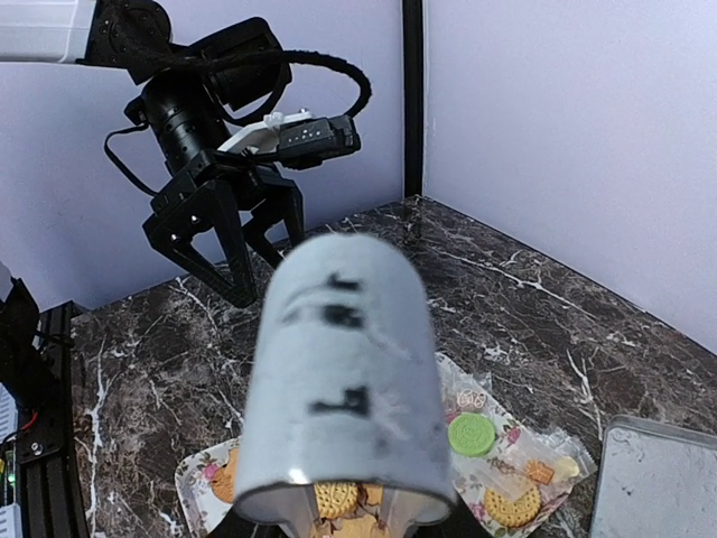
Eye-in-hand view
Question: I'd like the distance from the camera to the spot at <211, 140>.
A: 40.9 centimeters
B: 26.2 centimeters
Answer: B

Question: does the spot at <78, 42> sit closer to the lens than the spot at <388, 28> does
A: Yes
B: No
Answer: A

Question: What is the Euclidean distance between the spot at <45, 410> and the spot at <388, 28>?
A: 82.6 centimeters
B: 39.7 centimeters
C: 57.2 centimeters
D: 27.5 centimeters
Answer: A

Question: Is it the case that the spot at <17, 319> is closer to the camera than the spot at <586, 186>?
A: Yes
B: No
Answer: A

